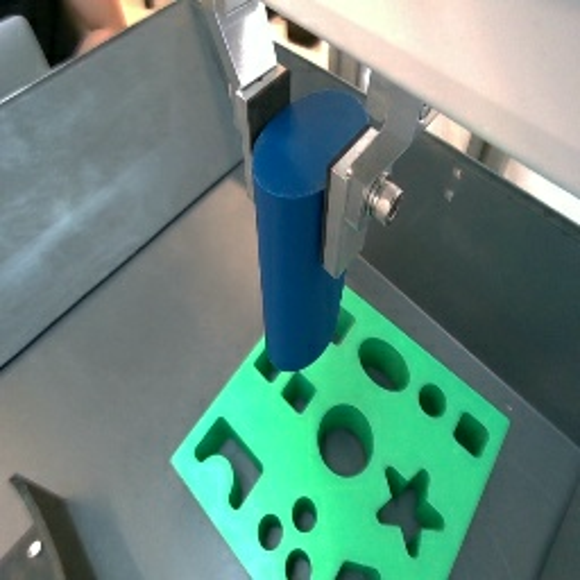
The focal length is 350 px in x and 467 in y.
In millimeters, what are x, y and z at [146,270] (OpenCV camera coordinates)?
(-199, -21, 511)

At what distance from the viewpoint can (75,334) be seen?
0.471 m

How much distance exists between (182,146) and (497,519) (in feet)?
1.770

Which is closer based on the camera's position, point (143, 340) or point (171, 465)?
point (171, 465)

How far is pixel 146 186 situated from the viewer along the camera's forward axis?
526 mm

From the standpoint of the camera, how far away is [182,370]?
1.433ft

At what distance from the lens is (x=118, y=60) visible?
0.495 m

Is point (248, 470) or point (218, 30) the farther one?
point (248, 470)

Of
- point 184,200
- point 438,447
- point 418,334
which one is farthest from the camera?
point 184,200

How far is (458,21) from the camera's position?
6.2cm

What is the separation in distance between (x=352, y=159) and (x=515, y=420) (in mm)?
386

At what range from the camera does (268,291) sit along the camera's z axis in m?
0.153

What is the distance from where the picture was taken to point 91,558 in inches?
13.83

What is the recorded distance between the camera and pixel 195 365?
43.8cm

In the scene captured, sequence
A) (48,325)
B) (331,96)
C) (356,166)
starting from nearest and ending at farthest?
(356,166)
(331,96)
(48,325)

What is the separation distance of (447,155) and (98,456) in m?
0.454

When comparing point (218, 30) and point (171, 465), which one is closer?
point (218, 30)

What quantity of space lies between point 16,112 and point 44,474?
33.1cm

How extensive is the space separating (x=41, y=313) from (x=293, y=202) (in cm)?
48.4

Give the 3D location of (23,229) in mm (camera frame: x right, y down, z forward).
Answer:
(-335, -58, 451)

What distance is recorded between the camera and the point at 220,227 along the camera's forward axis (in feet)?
1.763

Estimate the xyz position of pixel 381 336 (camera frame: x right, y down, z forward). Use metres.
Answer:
(0.107, 0.038, 0.383)

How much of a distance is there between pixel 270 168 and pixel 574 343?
359mm
